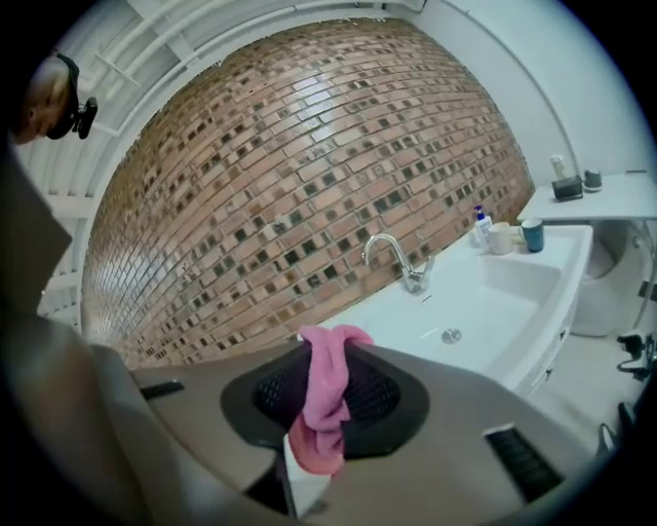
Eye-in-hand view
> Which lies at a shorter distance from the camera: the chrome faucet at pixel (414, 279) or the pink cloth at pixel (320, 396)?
The pink cloth.
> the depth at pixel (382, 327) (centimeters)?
Approximately 49.6 centimeters.
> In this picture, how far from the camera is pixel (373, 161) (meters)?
Approximately 0.528 meters.
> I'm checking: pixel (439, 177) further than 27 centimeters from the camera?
Yes.
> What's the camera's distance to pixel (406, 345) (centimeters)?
Approximately 42.5 centimeters.
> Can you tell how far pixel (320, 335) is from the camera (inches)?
Approximately 4.2 inches.
